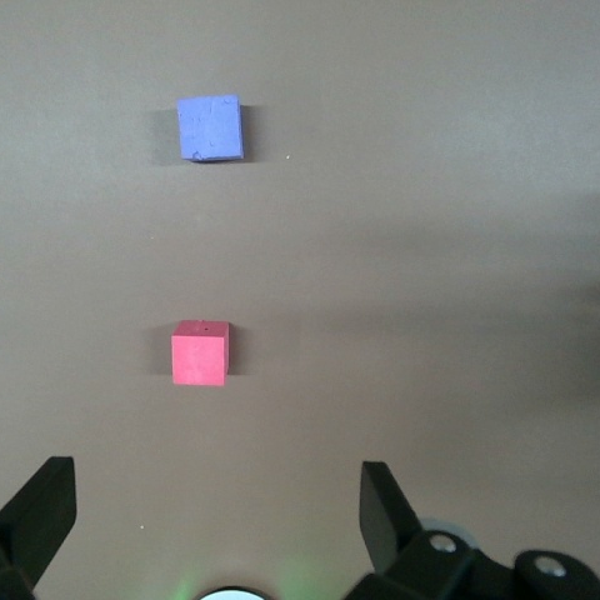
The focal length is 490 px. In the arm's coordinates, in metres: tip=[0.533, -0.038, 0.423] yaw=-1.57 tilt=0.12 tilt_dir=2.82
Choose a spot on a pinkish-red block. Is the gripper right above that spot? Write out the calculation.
Pinkish-red block: at (199, 340)
Spot straight below the gripper: (254, 284)
Offset right in the picture ~ -0.061 m
Offset up in the picture ~ -0.054 m
Picture right, in the arm's axes = (cos(yaw), sin(yaw)) = (cos(-1.57), sin(-1.57)) = (0.001, -1.000)
Picture up, in the arm's axes = (-sin(yaw), cos(yaw)) = (1.000, 0.001)
Move = offset right * picture right + offset up * picture up = -0.061 * (0.001, -1.000) + (-0.054) * (1.000, 0.001) = (-0.054, 0.061) m
Goal = tip + move = (0.533, -0.038) + (-0.054, 0.061) = (0.479, 0.023) m
Distance to move = sqrt((-0.054)**2 + 0.061**2) = 0.081 m
Lined up (within 0.02 m)? 0.081 >= 0.02, so no
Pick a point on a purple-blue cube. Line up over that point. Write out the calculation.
Purple-blue cube: at (210, 119)
Spot straight below the gripper: (254, 284)
Offset right in the picture ~ -0.039 m
Offset up in the picture ~ 0.179 m
Picture right, in the arm's axes = (cos(yaw), sin(yaw)) = (cos(-1.57), sin(-1.57)) = (0.001, -1.000)
Picture up, in the arm's axes = (-sin(yaw), cos(yaw)) = (1.000, 0.001)
Move = offset right * picture right + offset up * picture up = -0.039 * (0.001, -1.000) + 0.179 * (1.000, 0.001) = (0.179, 0.039) m
Goal = tip + move = (0.533, -0.038) + (0.179, 0.039) = (0.712, 0.001) m
Distance to move = sqrt(0.179**2 + 0.039**2) = 0.183 m
Lined up before moving (within 0.02 m)? 0.183 >= 0.02, so no
